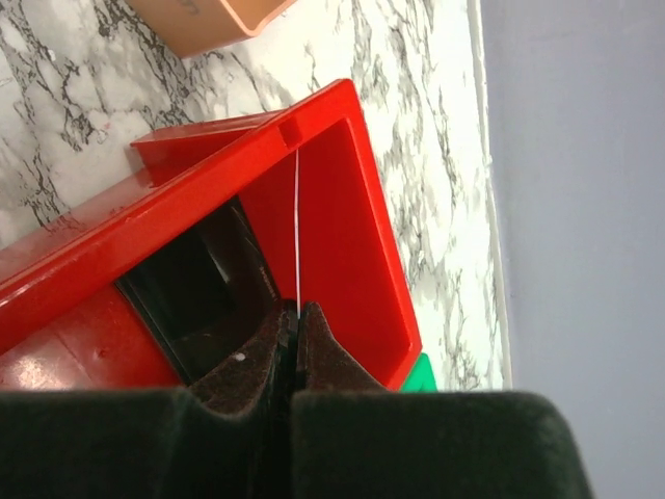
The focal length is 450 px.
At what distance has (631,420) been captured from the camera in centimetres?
52.5

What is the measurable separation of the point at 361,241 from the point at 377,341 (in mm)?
50

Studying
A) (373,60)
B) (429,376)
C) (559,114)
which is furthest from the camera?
(559,114)

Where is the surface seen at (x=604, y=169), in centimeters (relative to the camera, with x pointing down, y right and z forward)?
(-7.3, 25.1, 42.2)

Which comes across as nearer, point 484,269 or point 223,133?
point 223,133

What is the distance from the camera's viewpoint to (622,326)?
481 millimetres

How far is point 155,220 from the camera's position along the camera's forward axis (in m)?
0.093

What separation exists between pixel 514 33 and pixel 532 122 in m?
0.083

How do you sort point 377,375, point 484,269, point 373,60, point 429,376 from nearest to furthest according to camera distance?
point 377,375 < point 429,376 < point 373,60 < point 484,269

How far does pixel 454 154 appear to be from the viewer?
39.0 centimetres

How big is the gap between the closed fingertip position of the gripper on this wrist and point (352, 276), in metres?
0.040

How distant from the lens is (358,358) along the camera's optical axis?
0.194m

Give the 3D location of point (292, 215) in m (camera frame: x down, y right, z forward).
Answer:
(-0.014, -0.016, 0.181)

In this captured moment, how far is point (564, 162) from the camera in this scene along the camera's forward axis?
440 mm

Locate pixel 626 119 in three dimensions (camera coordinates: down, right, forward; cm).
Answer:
(-11.2, 25.2, 39.3)

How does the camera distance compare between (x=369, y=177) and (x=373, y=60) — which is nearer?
(x=369, y=177)

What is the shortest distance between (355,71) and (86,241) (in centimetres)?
22.4

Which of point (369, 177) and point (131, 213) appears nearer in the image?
point (131, 213)

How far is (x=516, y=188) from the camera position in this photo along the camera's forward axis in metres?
0.481

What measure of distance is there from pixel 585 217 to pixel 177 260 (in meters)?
0.419

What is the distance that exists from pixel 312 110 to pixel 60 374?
12.2 cm

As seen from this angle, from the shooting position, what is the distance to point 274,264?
0.208 metres

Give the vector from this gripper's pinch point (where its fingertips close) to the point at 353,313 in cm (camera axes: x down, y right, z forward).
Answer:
(0.8, 2.0, 4.7)

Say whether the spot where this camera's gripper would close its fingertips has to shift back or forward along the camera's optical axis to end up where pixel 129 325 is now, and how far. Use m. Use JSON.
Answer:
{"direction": "forward", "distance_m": 0.019}

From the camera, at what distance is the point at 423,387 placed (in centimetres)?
19.9

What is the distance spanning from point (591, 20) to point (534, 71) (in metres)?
0.057

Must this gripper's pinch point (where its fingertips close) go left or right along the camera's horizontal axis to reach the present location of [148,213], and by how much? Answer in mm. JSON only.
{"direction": "left", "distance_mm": 27}
